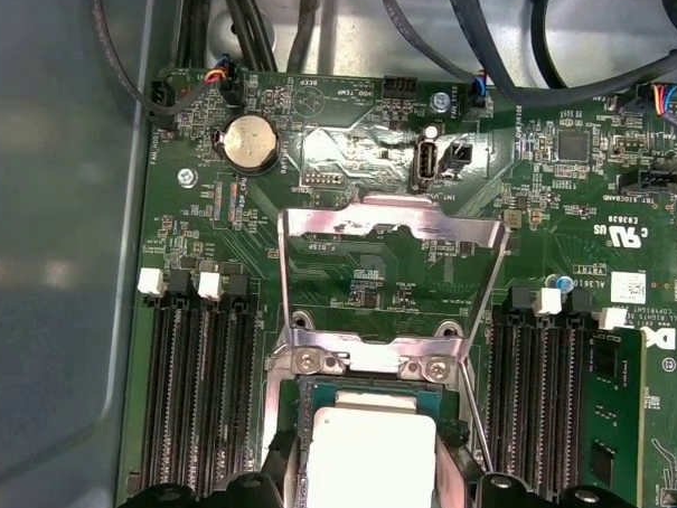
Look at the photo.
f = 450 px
> For this image, determine the depth of the round coin battery at <251, 140>. Reply in plain English.
It's about 0.165 meters away.
> What is the depth value of the spot at pixel <481, 196>? Reply in plain English.
The spot at pixel <481, 196> sits about 0.168 meters away.
> Would you say the spot at pixel <630, 294> sits under 0.09 meters away from the camera?
No
> I wonder if the spot at pixel <561, 40> is further away from the camera than the spot at pixel <193, 430>.
Yes
> between the spot at pixel <68, 354> and the green motherboard at <544, 189> which is further from camera
Reply in plain English.
The green motherboard at <544, 189> sits farther back.
> At what distance from the camera does the spot at pixel <583, 107> appear? Reply in plain English.
About 0.171 meters.
